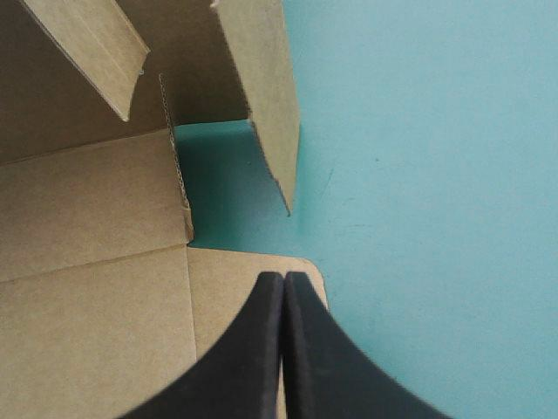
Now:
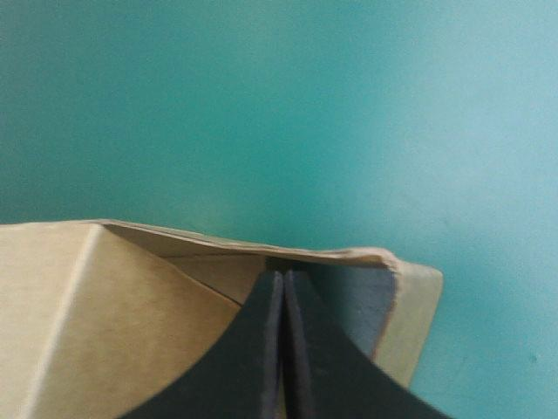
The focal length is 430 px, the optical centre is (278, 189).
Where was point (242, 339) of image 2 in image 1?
on the gripper
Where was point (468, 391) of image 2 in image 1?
[343, 199]
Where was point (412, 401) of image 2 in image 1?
on the gripper
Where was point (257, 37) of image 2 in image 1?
out of view
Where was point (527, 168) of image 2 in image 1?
[357, 45]
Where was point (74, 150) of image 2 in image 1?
out of view
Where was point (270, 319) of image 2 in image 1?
on the gripper
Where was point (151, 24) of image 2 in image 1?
out of view
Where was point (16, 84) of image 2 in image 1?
out of view
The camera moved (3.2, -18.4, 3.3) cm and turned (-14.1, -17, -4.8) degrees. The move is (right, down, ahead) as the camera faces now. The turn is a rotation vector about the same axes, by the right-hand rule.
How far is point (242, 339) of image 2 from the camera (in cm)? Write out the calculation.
In image 1: it moves with the camera, so can't triangulate
Depth by eye ≈ 8.4 cm
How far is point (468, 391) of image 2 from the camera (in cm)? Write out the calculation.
In image 1: (343, 199)
Lens distortion: small
Corrected for the turn = (343, 199) rotated by (14.1, 17, 4.8) degrees = (492, 99)
Disparity in y = 99 − 391 = -292 px
Pixels from centre = 99 − 189 = -90 px
Depth = (focal length × move down − pixels from centre × move ahead) ÷ disparity = (430 × (-18.4) − (-90) × 3.3) ÷ (-292) = (-7912 − (-297)) ÷ (-292) = -7615 ÷ (-292) = 26.1 cm
